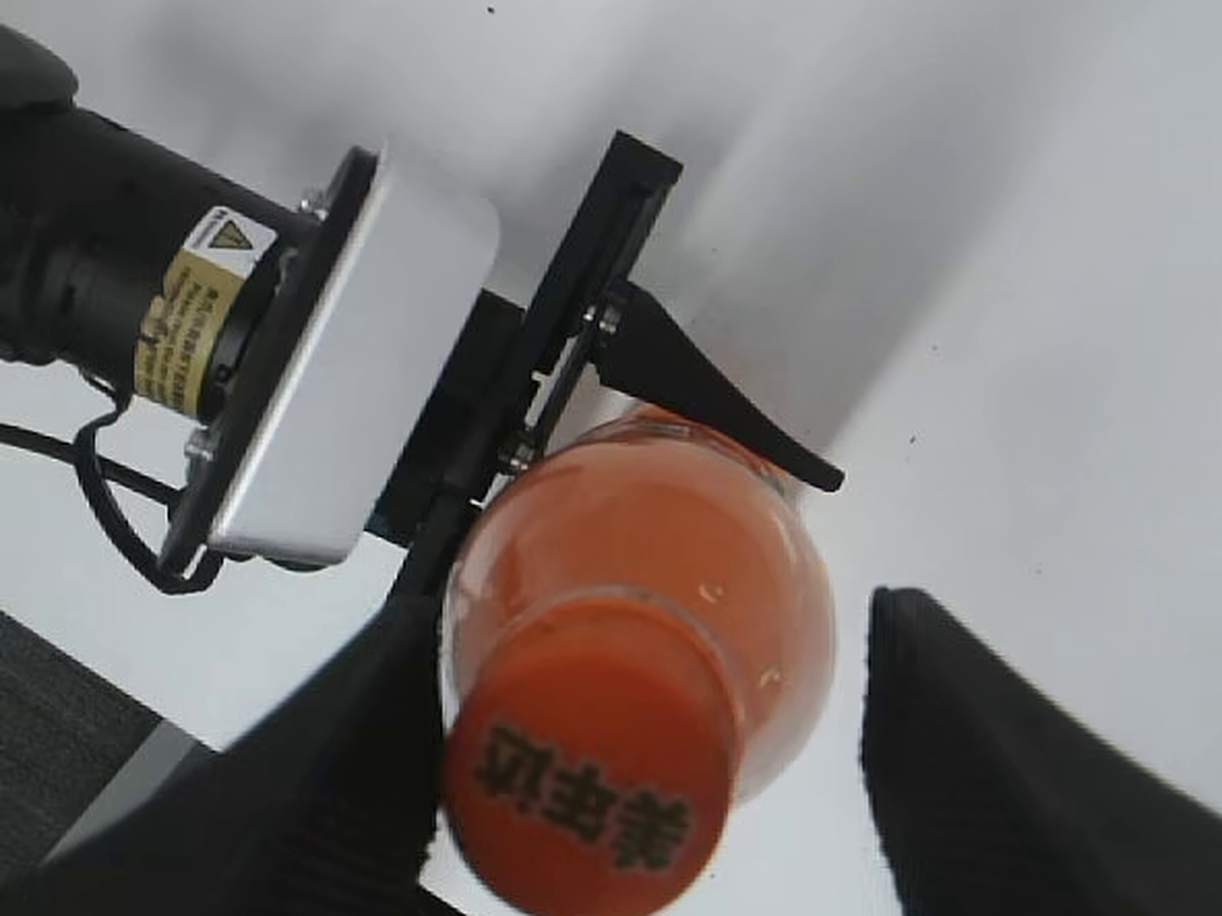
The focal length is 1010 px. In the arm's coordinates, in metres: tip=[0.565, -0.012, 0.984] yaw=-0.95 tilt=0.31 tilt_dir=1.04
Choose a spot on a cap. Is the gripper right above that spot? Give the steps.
Cap: at (590, 788)
Where the gripper would land: (656, 673)
Error right in the picture ≈ -0.005 m
Error up in the picture ≈ -0.005 m
Picture right, in the arm's axes = (cos(yaw), sin(yaw)) = (cos(-0.95), sin(-0.95)) = (0.582, -0.813)
Picture up, in the arm's axes = (-sin(yaw), cos(yaw)) = (0.813, 0.582)
Move = error right × picture right + error up × picture up = -0.005 × (0.582, -0.813) + (-0.005) × (0.813, 0.582) = (-0.007, 0.001) m
Goal = tip + move = (0.565, -0.012) + (-0.007, 0.001) = (0.558, -0.011) m
Distance to move = √((-0.007)² + 0.001²) = 0.007 m
Lined up (within 0.02 m)? 0.007 < 0.02, so yes
